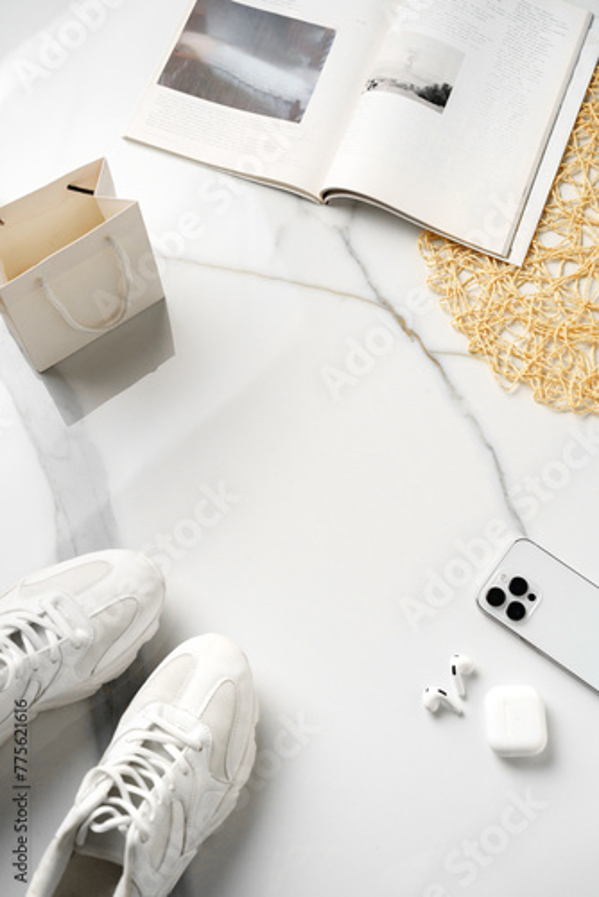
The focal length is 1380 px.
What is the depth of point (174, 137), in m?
1.28
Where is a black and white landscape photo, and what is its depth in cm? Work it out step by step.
Location: (418, 70)
Edges: (377, 67), (458, 72)
Span in pixels = sqrt((458 - 377)^2 + (72 - 67)^2) = 81 px
Actual span ≈ 7.4 cm
Distance = focal length * actual span / span in pixels = 1380 * 7.4 / 81 = 126.1 cm
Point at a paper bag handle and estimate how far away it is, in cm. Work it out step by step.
Location: (122, 298)
Edges: (65, 320), (130, 273)
Span in pixels = sqrt((130 - 65)^2 + (320 - 273)^2) = 80 px
Actual span ≈ 7.0 cm
Distance = focal length * actual span / span in pixels = 1380 * 7.0 / 80 = 120.8 cm
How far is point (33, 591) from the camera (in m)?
1.12
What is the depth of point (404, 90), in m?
1.25
